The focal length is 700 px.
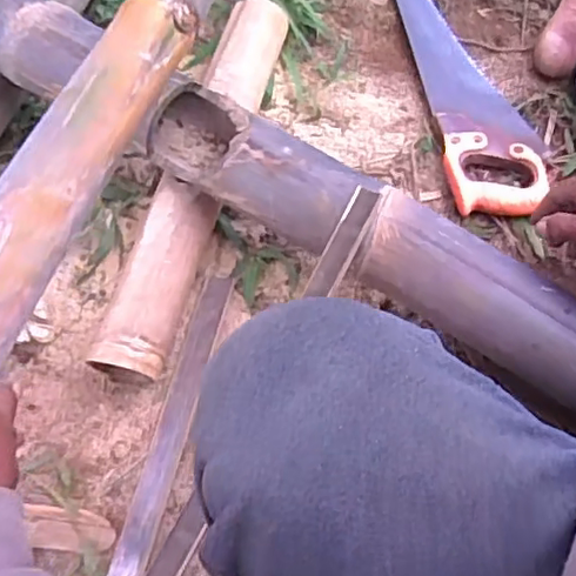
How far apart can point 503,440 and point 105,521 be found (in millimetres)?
494

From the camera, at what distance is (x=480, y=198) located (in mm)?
782

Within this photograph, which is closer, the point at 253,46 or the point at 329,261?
the point at 329,261

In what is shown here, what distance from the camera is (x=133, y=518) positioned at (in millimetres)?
712

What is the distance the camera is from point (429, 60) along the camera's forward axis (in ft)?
2.852

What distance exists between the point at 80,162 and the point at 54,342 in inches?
14.11

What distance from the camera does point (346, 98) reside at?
2.927ft

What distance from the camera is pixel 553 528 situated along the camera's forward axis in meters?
0.341

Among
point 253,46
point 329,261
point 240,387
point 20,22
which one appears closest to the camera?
point 240,387

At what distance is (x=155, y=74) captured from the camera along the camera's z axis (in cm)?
56.9

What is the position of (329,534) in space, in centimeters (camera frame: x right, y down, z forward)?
(1.9, 10.4, 30.3)

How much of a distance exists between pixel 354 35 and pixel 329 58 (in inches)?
1.93

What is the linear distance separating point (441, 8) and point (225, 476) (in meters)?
0.801

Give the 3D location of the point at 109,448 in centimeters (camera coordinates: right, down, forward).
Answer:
(-17.2, 16.0, 75.8)

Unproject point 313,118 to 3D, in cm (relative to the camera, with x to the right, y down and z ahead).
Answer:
(3.5, -21.7, 89.0)

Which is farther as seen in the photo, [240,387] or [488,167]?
[488,167]

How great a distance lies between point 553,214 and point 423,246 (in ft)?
0.422

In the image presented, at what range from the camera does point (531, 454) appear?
1.193ft

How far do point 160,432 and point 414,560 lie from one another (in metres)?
0.477

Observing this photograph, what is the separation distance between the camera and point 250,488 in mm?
308

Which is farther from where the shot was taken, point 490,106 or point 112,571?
point 490,106

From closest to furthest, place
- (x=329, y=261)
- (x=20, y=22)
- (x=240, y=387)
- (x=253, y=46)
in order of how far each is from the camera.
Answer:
(x=240, y=387)
(x=329, y=261)
(x=20, y=22)
(x=253, y=46)

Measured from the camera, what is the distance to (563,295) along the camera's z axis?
0.630m
